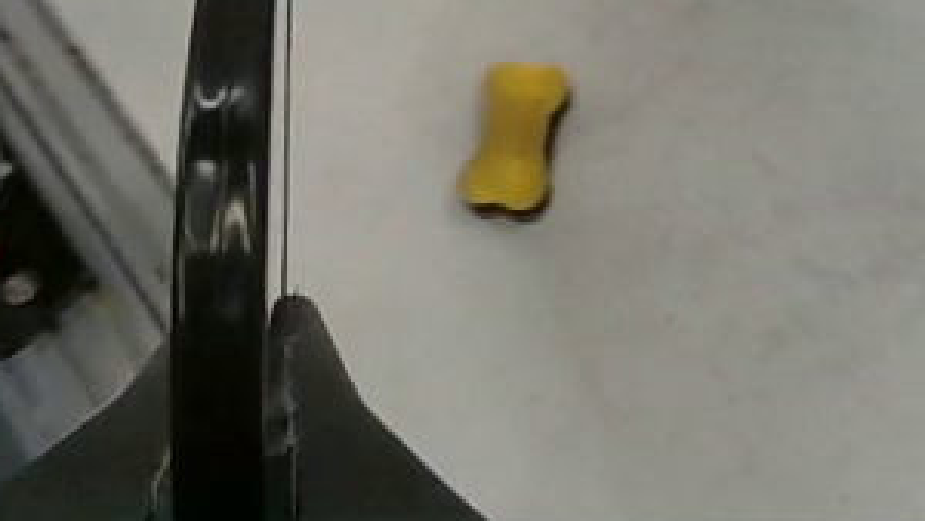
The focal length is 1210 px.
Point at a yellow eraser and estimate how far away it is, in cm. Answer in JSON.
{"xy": [504, 177], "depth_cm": 53.9}
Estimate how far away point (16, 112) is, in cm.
71.0
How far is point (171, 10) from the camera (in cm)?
69.0
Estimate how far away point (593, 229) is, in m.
0.532
